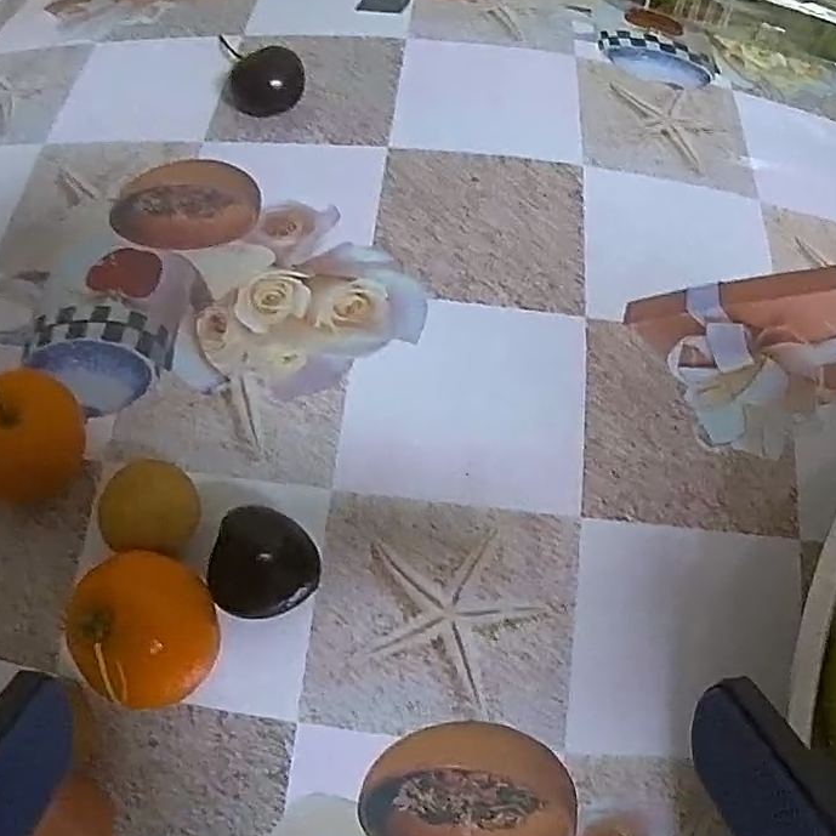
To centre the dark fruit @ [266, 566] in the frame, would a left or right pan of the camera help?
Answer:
left
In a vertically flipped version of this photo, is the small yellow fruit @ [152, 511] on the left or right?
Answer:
left
